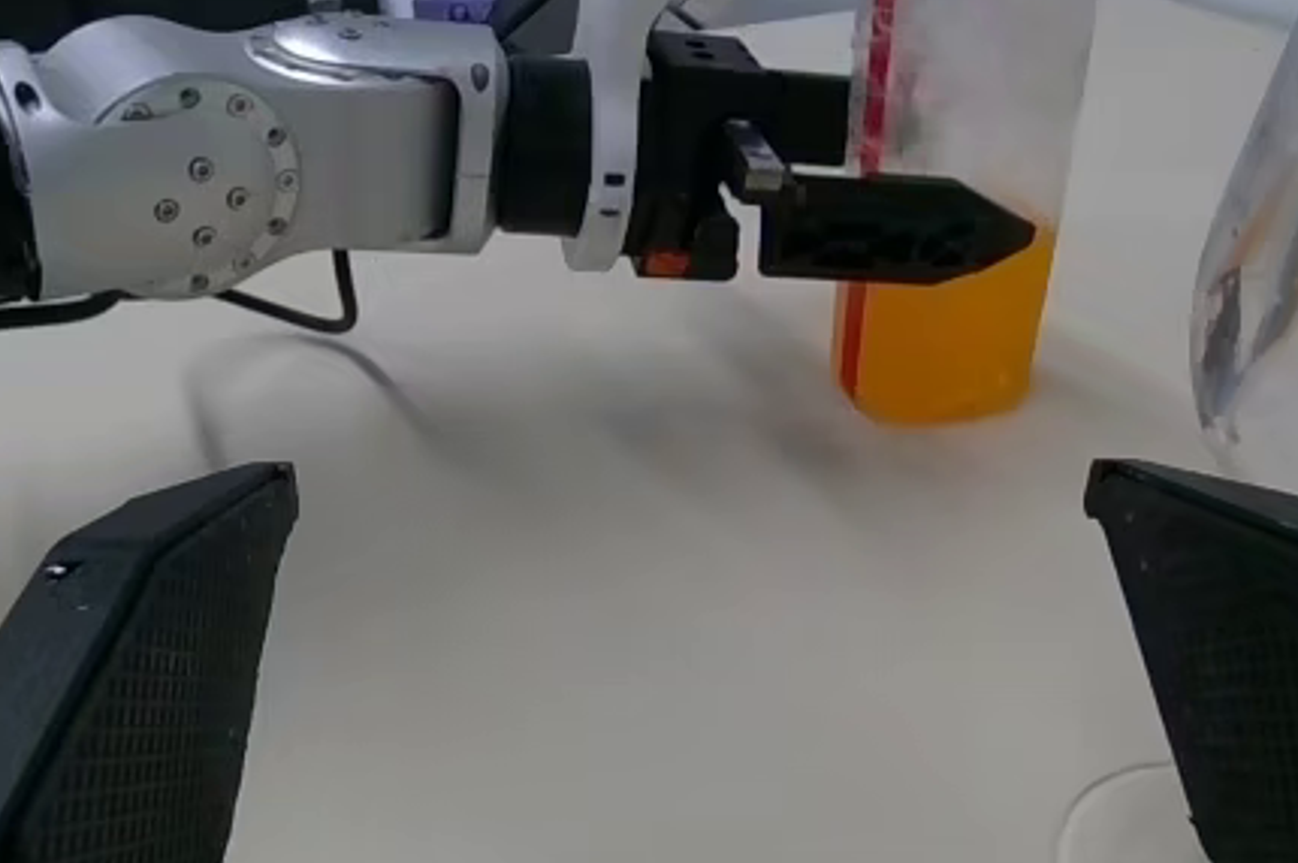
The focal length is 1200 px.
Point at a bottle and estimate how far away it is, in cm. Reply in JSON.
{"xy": [973, 22], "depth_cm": 29.7}
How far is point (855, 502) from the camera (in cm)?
32.5
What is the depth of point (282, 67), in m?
0.281
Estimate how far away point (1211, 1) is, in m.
0.744
